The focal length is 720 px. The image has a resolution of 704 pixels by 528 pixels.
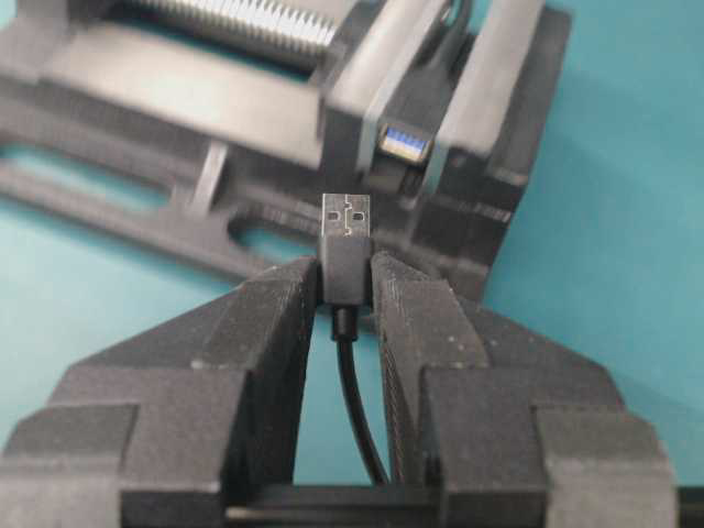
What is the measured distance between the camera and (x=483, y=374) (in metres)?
0.088

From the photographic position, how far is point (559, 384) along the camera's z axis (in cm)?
8.6

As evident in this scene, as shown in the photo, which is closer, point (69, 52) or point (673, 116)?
point (69, 52)

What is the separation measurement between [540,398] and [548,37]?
0.224 m

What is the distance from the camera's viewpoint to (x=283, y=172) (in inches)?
10.05

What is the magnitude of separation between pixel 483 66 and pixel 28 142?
172 millimetres

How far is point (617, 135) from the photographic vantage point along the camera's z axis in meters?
0.340

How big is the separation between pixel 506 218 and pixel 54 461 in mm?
190

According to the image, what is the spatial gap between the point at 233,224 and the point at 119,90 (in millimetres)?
64

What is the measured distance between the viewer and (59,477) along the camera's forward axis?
2.71 inches

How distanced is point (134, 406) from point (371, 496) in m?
0.028

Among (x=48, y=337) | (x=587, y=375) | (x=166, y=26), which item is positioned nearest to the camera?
(x=587, y=375)

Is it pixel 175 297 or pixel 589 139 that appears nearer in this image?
pixel 175 297

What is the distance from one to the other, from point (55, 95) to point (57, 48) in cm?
2.2

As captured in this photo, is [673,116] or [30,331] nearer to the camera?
[30,331]

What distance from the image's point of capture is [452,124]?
0.741 feet

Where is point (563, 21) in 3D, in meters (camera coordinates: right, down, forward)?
(0.085, -0.099, 0.280)

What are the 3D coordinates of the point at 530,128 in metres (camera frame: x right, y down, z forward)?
(0.062, -0.049, 0.242)

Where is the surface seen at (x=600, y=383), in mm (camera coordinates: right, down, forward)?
(30, 13, 86)

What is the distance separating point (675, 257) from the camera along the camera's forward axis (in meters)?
0.290

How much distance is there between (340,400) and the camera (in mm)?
228

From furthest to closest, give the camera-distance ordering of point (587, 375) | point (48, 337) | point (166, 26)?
point (166, 26), point (48, 337), point (587, 375)

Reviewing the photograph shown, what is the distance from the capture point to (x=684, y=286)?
280mm
